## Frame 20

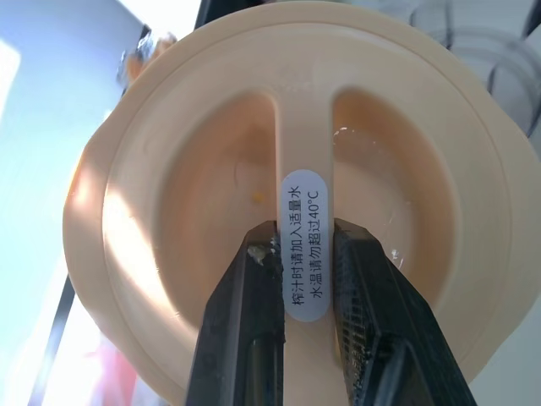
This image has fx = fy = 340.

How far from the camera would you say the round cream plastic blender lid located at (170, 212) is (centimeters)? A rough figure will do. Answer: The depth is 10 centimeters.
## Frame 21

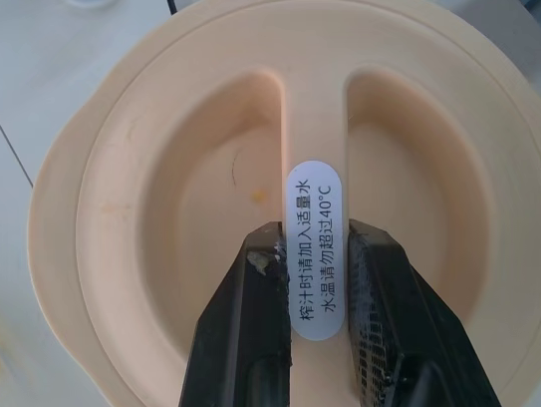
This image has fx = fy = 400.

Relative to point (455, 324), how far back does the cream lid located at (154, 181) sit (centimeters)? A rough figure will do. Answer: 4 centimeters more distance.
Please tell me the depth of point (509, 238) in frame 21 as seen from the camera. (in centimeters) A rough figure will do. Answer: I'd say 10 centimeters.
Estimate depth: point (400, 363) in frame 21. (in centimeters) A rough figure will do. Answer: Depth: 6 centimeters.
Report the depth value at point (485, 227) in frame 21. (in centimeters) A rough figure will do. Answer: That's 10 centimeters.
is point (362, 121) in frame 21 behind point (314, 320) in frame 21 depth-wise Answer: yep
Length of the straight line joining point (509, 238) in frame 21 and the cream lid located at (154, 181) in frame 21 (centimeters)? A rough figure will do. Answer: Best guess: 10 centimeters.
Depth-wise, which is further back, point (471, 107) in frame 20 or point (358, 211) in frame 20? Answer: Point (358, 211) in frame 20 is farther.
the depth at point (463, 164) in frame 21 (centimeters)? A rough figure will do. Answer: Approximately 11 centimeters.
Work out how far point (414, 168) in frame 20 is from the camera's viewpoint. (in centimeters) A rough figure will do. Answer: 11 centimeters or so.
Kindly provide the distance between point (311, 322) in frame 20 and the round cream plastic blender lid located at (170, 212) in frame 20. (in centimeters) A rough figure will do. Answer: Best guess: 5 centimeters.
